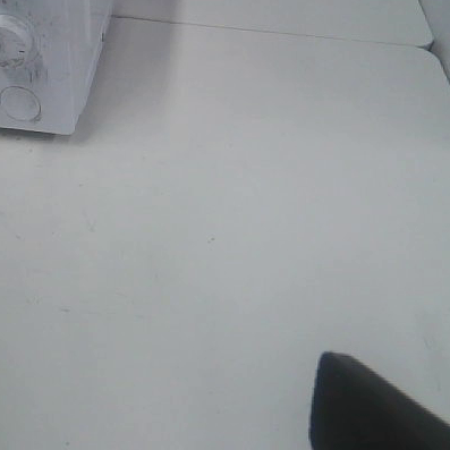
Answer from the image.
Prompt: How much should the hand move in the plane at right angles to the fingers to point right at the white microwave at (19,56)?
Response: To line the gripper up with the white microwave at (19,56), it should move 94 mm to the left and 53 mm up.

Prompt: Give the along-axis distance from the fingertip plane to the white microwave at (19,56).
Response: In the pointing direction, the distance still to close between the jaws and the white microwave at (19,56) is 364 mm.

Prompt: Advance the TCP 900 mm along its approach direction: would it remain short of the round button at (19,103)? (yes/no)
Response: no

